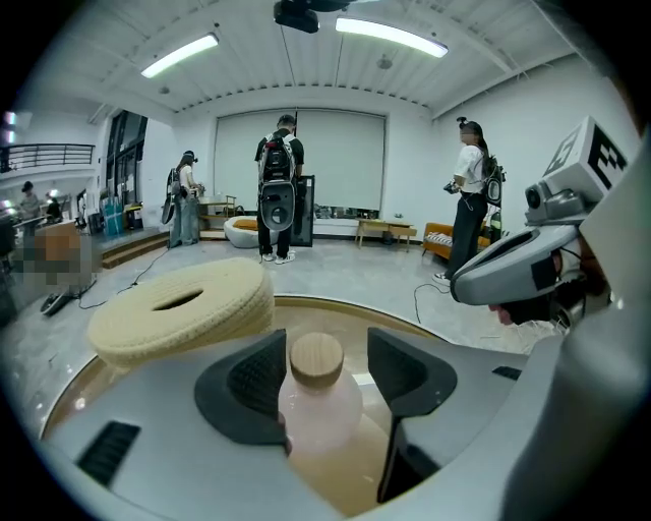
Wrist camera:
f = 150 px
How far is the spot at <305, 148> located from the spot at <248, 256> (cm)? It's about 240.3 cm.
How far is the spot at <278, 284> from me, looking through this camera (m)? It's about 1.259 m away.
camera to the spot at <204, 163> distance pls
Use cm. Maybe 246.6 cm.
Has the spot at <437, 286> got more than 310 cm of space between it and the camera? no
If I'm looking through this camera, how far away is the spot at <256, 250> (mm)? Looks like 2132 mm.
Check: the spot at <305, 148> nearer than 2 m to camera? no
